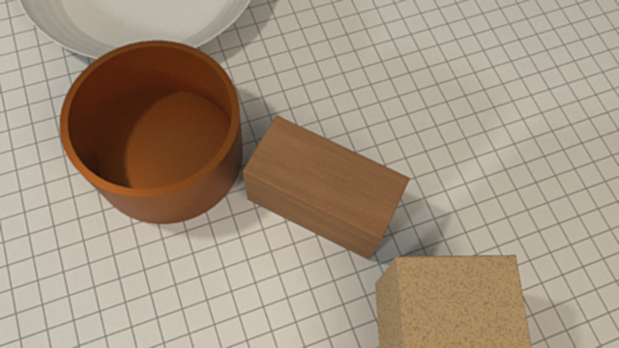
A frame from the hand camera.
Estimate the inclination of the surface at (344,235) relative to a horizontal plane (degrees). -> 90 degrees.
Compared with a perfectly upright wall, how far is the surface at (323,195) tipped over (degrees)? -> 90 degrees.
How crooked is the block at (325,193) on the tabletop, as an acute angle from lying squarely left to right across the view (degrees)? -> 27 degrees.
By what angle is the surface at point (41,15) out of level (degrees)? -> 43 degrees.
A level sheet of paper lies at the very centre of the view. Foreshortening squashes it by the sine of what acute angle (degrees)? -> 67 degrees.
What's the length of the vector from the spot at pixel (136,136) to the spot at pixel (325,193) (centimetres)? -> 13.7cm.
